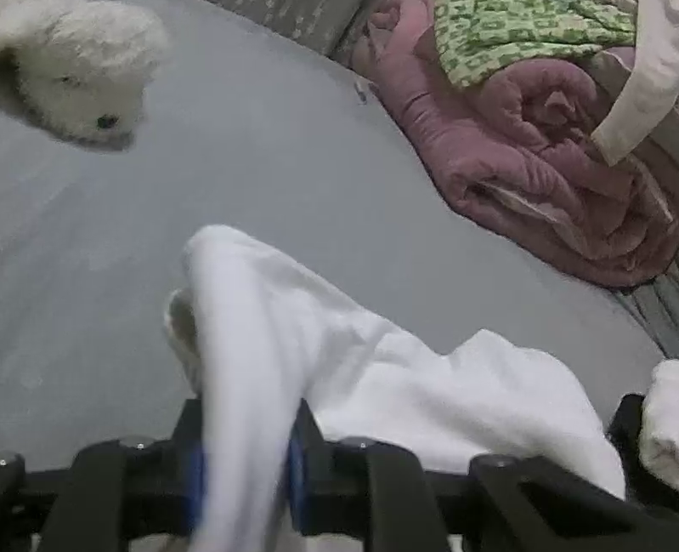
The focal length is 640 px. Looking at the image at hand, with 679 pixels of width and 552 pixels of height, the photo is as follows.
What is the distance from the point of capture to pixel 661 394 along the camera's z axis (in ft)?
1.826

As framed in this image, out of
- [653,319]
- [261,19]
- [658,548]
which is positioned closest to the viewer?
[658,548]

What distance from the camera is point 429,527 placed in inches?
3.15

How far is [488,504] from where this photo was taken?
0.090 meters

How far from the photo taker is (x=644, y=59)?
0.861 m

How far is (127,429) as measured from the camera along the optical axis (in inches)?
11.19

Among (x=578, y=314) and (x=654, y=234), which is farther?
(x=654, y=234)

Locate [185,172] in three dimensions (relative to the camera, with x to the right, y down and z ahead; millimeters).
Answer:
(-135, -92, 545)

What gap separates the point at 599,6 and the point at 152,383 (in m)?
1.007

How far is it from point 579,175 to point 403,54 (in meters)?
0.518

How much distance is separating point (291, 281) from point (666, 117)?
3.160 feet

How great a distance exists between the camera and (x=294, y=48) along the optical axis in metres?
1.353

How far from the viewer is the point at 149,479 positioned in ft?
0.312

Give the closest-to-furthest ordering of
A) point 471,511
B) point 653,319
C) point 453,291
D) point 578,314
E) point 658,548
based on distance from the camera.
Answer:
point 658,548 → point 471,511 → point 453,291 → point 578,314 → point 653,319

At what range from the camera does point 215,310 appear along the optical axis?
0.503ft

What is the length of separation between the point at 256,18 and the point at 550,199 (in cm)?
158.1

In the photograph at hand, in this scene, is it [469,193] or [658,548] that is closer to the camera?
[658,548]

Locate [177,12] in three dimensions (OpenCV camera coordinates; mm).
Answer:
(-286, -484, 1067)

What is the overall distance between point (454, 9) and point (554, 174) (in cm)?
41.0

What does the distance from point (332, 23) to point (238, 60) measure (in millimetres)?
1380

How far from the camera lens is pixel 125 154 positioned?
1.665ft

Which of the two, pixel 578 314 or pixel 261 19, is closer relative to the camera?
pixel 578 314

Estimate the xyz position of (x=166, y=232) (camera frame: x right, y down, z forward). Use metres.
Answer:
(-0.124, -0.031, 0.445)
